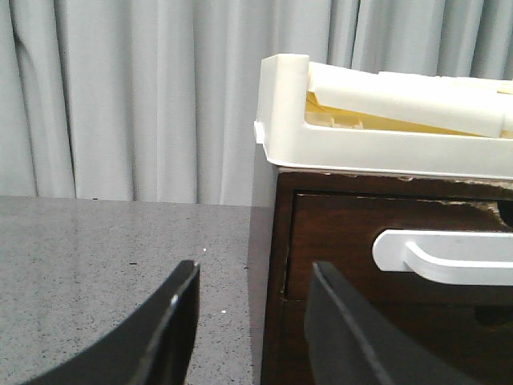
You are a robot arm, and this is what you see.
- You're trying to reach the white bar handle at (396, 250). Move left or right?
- Right
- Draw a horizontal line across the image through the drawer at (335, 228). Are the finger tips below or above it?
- Below
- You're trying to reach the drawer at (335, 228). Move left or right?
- Right
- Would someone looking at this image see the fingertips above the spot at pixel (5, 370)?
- Yes
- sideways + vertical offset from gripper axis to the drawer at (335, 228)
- 0.056 m right, 0.056 m down
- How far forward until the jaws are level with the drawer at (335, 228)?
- Approx. 0.141 m
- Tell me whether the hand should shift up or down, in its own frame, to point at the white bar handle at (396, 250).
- Down
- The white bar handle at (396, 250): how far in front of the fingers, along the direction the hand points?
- Approx. 0.136 m
